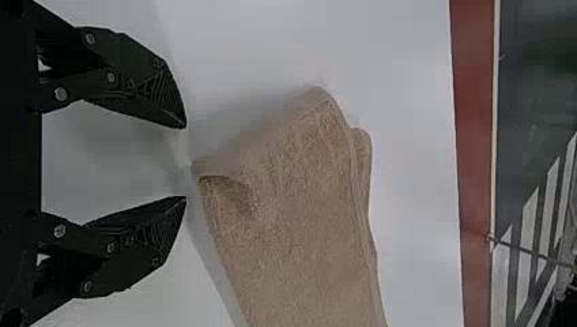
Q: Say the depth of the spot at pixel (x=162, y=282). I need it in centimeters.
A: approx. 21.5 cm
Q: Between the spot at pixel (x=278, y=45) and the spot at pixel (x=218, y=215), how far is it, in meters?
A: approx. 0.141 m
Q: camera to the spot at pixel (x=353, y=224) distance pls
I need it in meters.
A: approx. 0.313 m
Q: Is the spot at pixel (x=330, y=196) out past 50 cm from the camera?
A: no
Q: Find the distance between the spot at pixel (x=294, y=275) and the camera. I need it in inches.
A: approx. 10.8 in
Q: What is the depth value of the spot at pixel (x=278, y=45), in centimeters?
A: approx. 23.6 cm
